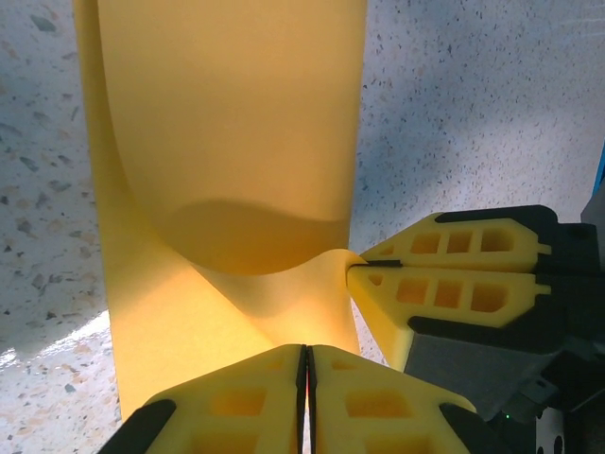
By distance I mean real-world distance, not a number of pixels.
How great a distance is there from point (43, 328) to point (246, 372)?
0.06 metres

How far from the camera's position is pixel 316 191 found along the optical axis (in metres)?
0.14

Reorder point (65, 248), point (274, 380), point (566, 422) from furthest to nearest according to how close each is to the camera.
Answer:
point (566, 422) → point (65, 248) → point (274, 380)

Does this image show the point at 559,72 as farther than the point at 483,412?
Yes

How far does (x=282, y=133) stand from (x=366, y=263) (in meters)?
0.06

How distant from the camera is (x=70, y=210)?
0.299ft

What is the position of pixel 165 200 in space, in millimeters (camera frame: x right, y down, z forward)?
(-40, -7, 106)

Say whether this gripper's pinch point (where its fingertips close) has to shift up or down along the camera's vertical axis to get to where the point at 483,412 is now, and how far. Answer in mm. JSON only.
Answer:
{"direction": "down", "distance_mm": 31}

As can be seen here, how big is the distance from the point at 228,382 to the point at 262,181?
0.07m

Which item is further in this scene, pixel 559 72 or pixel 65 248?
pixel 559 72

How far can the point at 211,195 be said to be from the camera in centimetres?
11.6

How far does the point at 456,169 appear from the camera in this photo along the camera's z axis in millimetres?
216

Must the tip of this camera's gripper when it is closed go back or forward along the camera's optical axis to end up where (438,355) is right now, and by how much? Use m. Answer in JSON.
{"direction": "forward", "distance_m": 0.019}

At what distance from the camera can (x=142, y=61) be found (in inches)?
3.69

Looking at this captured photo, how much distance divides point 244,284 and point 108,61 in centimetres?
7.9

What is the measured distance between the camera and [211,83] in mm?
107

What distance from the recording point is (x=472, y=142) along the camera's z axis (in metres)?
0.22

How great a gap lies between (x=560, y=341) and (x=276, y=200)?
9.3 cm

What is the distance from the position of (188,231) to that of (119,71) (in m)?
0.05

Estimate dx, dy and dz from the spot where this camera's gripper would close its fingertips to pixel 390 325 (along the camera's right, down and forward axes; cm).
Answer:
(2.7, -0.3, 2.4)

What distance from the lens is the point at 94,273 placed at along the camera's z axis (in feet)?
0.32

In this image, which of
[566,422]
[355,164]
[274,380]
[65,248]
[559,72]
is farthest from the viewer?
[559,72]

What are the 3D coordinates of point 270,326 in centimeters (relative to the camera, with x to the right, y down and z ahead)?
(-1.2, 3.9, 14.5)

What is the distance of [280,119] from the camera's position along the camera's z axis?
4.97 inches

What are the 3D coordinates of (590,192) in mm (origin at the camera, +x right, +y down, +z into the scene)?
(362, -43, 457)

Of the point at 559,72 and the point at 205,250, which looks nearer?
the point at 205,250

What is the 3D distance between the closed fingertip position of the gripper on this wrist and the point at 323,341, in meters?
0.07
